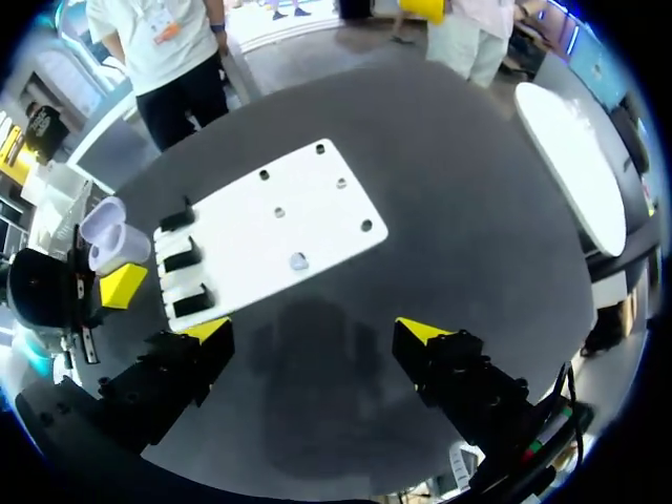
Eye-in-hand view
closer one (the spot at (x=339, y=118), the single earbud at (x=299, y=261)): single earbud at (x=299, y=261)
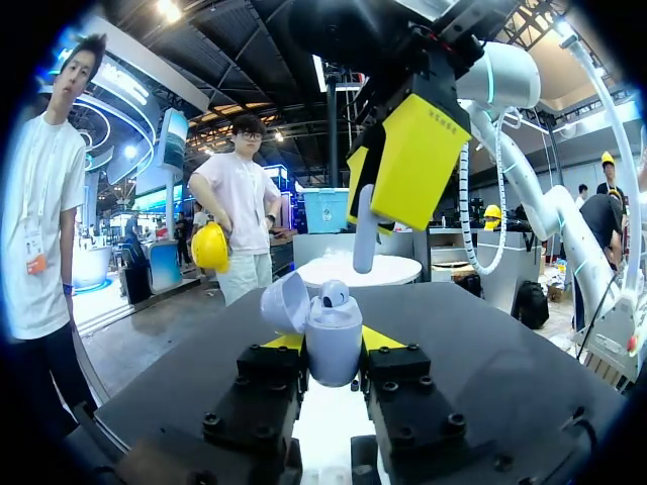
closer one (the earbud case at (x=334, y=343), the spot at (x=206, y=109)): earbud case at (x=334, y=343)
